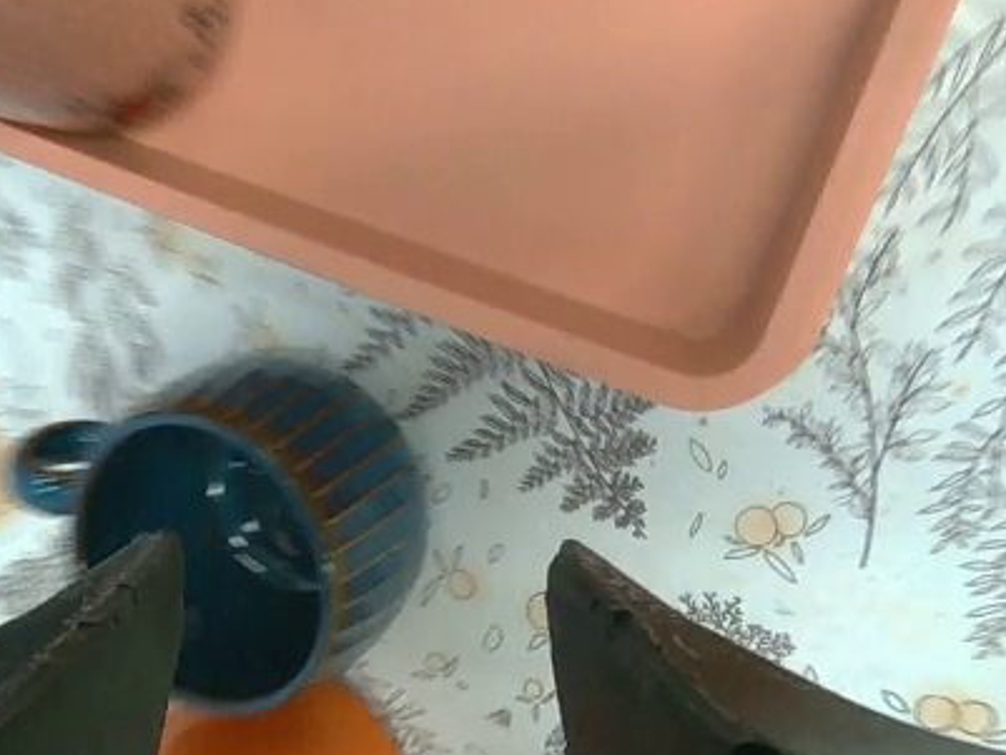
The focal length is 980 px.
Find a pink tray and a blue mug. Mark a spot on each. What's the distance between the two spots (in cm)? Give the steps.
Pink tray: at (565, 91), depth ≈ 21.3 cm
Blue mug: at (272, 465), depth ≈ 21.0 cm
Gap across the image ≈ 10.3 cm
Depth gap = 21.3 - 21.0 = 0.3 cm
Total distance = √(gap across the image² + depth gap²) = √(10.3² + 0.3²) = 10.3 cm
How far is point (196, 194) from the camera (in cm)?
23.1
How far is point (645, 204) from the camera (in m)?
0.212
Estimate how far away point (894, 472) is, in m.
0.221
